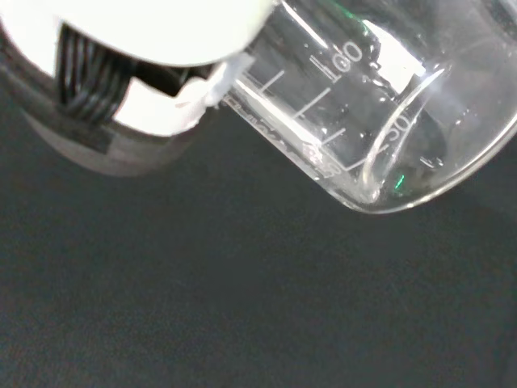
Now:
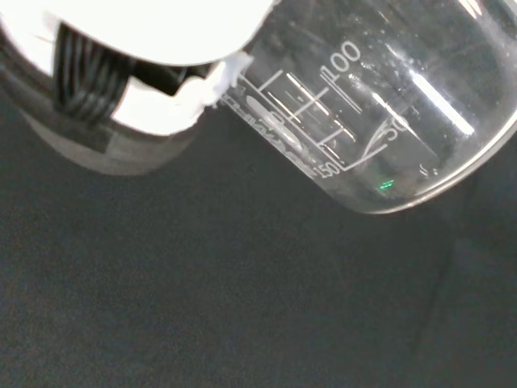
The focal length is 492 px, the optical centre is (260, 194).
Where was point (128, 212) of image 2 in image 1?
[156, 240]
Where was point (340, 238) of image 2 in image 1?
[395, 256]
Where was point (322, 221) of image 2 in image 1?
[372, 238]
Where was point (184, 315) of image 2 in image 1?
[223, 348]
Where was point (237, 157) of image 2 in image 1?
[269, 175]
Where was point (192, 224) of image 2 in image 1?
[225, 248]
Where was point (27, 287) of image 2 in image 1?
[56, 321]
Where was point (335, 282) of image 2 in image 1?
[394, 307]
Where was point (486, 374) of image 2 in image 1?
out of view
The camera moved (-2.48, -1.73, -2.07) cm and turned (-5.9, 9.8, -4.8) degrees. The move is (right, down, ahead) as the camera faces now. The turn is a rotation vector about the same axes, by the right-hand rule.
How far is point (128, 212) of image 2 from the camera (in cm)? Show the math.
In image 1: (156, 240)
Lens distortion: small
Corrected for the turn = (156, 240) rotated by (5.9, -9.8, 4.8) degrees = (63, 177)
Shift in x = 63 - 128 = -65 px
Pixels from centre = 63 - 260 = -197 px
Depth = (focal length × move right - pixels from centre × move ahead) / shift = (492 × (-2.48) - (-197) × (-2.07)) / (-65) = (-1220.16 - 407.79) / (-65) = -1627.95 / (-65) = 25.0 cm
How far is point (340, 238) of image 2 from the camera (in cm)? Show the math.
In image 1: (395, 256)
Lens distortion: small
Corrected for the turn = (395, 256) rotated by (5.9, -9.8, 4.8) degrees = (304, 211)
Shift in x = 304 - 340 = -36 px
Pixels from centre = 304 - 260 = 44 px
Depth = (focal length × move right - pixels from centre × move ahead) / shift = (492 × (-2.48) - 44 × (-2.07)) / (-36) = (-1220.16 - (-91.08)) / (-36) = -1129.08 / (-36) = 31.4 cm
